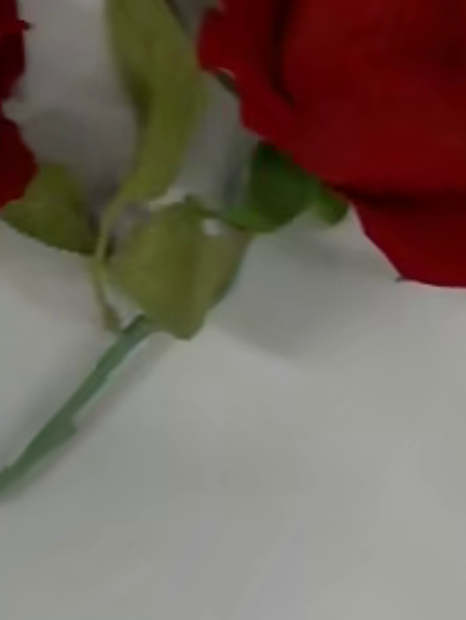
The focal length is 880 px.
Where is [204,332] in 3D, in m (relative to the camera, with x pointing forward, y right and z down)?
(0.244, -0.008, 0.006)

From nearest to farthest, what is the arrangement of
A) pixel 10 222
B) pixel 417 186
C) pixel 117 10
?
pixel 417 186
pixel 117 10
pixel 10 222

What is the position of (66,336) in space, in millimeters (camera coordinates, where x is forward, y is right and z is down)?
(260, -49, 8)

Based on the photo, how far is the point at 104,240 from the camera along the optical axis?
0.708 feet

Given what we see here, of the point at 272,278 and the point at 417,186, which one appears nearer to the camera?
the point at 417,186

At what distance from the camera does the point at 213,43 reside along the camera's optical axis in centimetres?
15.3

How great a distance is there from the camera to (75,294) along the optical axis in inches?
9.99

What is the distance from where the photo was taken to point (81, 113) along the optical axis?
0.232 meters

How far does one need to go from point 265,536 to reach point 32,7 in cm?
16.0

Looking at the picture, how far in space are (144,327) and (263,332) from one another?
1.31 inches

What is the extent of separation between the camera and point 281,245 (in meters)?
0.227

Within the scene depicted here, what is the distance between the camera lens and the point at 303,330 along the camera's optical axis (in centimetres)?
23.4

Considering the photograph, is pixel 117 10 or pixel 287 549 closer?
pixel 117 10

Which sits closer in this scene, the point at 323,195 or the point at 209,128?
the point at 323,195

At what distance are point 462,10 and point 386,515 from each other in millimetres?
152

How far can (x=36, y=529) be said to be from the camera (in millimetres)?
296

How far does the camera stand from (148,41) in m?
0.193

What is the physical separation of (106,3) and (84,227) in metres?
0.061

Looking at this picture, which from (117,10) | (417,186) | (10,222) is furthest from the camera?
(10,222)

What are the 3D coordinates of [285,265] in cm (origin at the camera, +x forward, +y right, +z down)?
(22.8, 1.4, -1.1)

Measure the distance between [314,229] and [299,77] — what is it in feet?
0.235

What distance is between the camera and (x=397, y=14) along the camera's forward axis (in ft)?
0.453

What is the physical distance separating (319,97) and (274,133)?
0.012 metres
